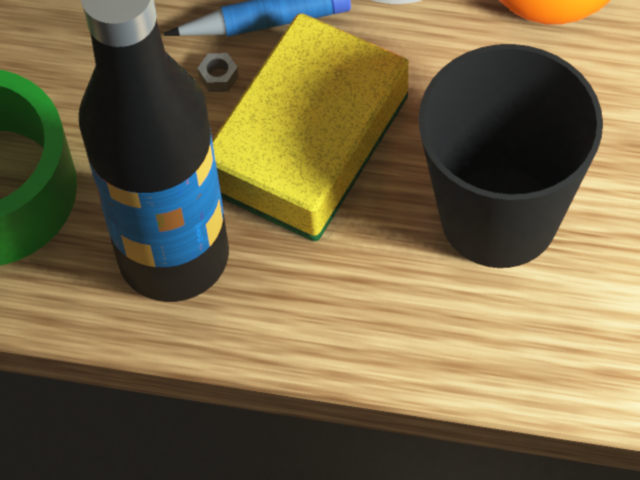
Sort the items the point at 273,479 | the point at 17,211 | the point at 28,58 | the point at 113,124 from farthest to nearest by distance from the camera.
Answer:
1. the point at 273,479
2. the point at 28,58
3. the point at 17,211
4. the point at 113,124

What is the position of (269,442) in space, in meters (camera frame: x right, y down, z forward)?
(-0.053, 0.213, 1.885)

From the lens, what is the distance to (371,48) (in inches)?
38.29

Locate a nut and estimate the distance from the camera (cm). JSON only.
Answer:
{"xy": [214, 64], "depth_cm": 100.8}

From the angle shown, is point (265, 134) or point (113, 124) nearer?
point (113, 124)

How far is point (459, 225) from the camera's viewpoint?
2.991ft

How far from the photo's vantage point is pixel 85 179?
0.981 m

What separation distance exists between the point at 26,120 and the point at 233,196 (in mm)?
122

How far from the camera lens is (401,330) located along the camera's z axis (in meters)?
0.932

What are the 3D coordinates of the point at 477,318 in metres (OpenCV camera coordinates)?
(0.082, 0.041, 0.934)

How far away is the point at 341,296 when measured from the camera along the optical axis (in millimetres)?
942

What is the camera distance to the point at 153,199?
84.8 cm

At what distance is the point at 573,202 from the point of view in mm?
965

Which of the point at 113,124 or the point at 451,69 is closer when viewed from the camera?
the point at 113,124

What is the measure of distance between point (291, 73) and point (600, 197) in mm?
179

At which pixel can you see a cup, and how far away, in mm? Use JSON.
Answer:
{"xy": [507, 148], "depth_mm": 959}

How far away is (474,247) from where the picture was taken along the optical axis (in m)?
0.928

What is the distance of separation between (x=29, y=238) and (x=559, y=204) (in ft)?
0.915

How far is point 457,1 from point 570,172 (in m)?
0.156
